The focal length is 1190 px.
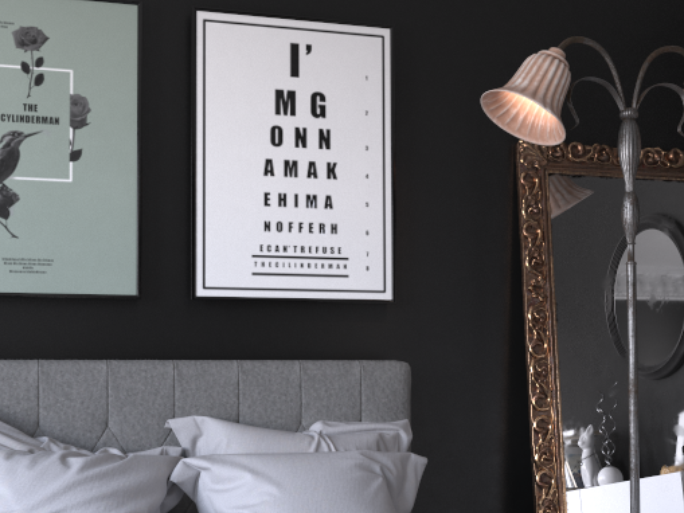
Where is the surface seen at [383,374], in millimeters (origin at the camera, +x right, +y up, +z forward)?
(154, -435, 4390)

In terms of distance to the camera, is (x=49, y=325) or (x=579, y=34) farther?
(x=579, y=34)

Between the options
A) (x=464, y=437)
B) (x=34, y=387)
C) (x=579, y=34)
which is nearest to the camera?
(x=34, y=387)

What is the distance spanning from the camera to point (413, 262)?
4.64 meters

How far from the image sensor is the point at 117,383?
13.4 ft

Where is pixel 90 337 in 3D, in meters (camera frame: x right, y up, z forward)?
(-0.89, -0.29, 4.23)

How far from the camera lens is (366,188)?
456 cm

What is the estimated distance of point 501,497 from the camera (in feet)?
15.3

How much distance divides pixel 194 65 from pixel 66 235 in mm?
783

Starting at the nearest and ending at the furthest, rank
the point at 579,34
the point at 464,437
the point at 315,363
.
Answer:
the point at 315,363 → the point at 464,437 → the point at 579,34

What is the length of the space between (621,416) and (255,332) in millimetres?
1508

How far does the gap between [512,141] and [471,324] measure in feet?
2.50

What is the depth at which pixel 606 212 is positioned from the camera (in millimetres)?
4875

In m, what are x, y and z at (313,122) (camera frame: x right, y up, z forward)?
(-0.11, 0.50, 4.52)

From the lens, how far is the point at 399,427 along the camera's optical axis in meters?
4.33

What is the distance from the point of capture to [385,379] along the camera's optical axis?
4.39m

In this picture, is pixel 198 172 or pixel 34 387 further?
pixel 198 172

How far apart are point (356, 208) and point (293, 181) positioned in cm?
26

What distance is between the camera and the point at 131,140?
14.1 feet

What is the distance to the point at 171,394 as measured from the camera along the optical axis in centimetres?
413

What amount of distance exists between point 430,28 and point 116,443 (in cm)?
204

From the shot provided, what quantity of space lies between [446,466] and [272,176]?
1307mm

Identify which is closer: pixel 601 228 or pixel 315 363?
pixel 315 363
